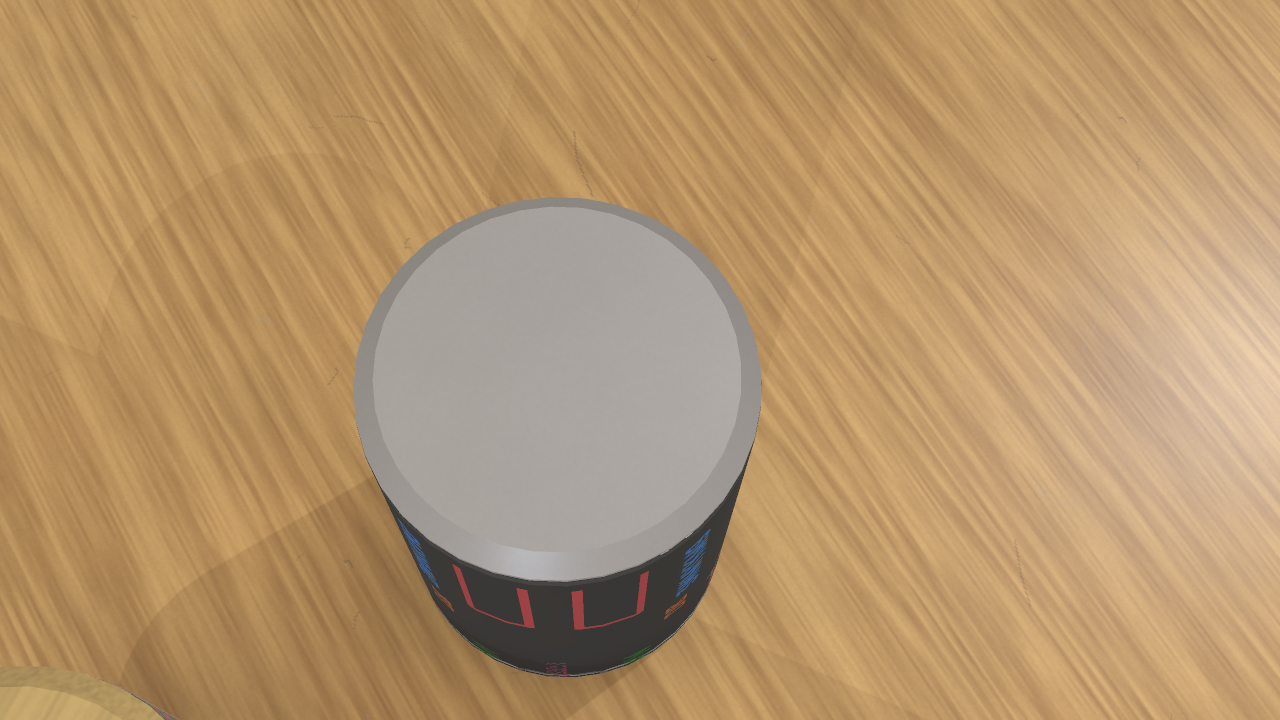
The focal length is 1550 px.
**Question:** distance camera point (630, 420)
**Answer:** In camera coordinates, point (630, 420) has a depth of 275 millimeters.

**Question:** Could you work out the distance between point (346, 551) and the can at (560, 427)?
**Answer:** A string stretched from point (346, 551) to the can at (560, 427) would measure 123 millimeters.

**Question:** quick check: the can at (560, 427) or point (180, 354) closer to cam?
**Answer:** Between the can at (560, 427) and point (180, 354), the lens is nearest to the can at (560, 427).

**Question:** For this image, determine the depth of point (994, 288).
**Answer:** From the viewpoint of this photo, point (994, 288) is 407 millimeters away.

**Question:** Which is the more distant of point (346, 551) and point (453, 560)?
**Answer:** Between point (453, 560) and point (346, 551), the one that lies farther from the camera is point (346, 551).

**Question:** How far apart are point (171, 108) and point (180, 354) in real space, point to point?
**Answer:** A string stretched from point (171, 108) to point (180, 354) would measure 72 millimeters.

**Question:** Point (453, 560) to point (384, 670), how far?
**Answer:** Straight-line distance, point (453, 560) to point (384, 670): 104 millimeters.

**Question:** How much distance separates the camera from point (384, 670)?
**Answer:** Point (384, 670) lies at roughly 368 millimeters from the camera.

